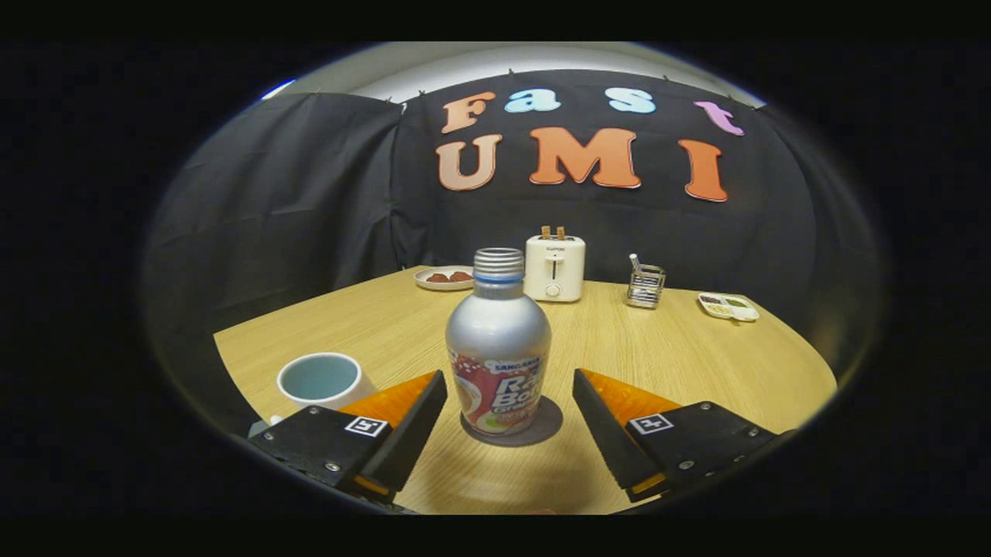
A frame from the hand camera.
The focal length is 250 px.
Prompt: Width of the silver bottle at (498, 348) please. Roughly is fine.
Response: about 68 mm

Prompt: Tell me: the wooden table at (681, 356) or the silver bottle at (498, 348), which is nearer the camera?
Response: the silver bottle

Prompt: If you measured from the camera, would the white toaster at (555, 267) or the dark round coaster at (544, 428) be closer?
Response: the dark round coaster

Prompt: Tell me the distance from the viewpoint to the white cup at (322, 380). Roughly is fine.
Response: about 159 mm

